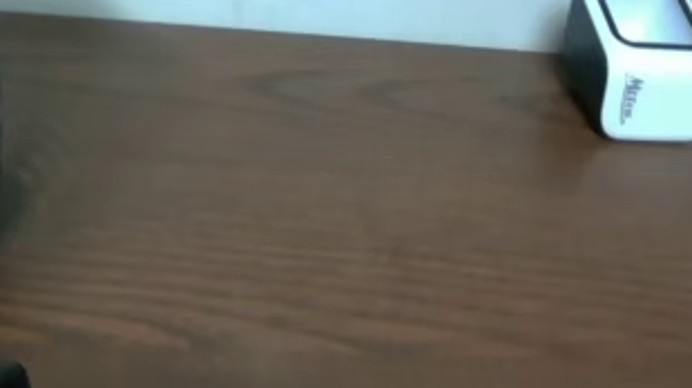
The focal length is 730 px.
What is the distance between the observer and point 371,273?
1.216 ft

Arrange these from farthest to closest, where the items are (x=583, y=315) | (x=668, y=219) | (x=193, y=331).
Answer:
(x=668, y=219)
(x=583, y=315)
(x=193, y=331)

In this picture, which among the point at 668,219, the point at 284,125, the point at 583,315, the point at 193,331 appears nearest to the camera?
the point at 193,331

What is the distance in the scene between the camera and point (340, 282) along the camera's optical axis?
364mm

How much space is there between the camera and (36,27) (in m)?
0.581

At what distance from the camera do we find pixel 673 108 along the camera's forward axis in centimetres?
48.9

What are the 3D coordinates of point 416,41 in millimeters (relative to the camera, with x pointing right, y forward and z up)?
(62, 623, 133)

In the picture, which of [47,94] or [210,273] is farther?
[47,94]

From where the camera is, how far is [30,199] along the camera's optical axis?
40.0 centimetres

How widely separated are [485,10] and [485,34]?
22 mm

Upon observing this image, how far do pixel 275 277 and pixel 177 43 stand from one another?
28.6 centimetres

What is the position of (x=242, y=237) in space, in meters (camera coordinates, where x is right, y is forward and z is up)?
(-0.054, 0.387, -0.022)

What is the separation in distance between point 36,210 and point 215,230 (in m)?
0.095

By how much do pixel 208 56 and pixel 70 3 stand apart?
139mm

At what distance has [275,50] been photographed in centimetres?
58.1

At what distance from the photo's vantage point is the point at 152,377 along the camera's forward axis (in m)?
0.308

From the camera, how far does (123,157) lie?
0.440 metres

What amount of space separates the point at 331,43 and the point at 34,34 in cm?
23.4

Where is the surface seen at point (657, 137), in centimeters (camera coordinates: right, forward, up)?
(22.1, 50.1, 4.0)

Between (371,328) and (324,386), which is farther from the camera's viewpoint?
(371,328)

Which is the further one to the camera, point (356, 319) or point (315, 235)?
point (315, 235)

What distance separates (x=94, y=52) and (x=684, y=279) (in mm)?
438

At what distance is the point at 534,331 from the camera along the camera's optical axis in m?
0.346
